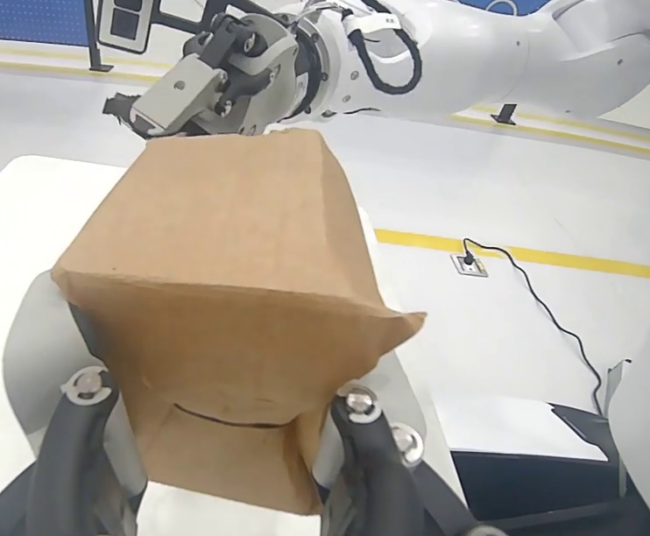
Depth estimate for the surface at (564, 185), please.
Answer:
270cm.
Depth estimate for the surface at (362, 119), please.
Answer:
290cm.
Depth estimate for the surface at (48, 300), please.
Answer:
8cm.
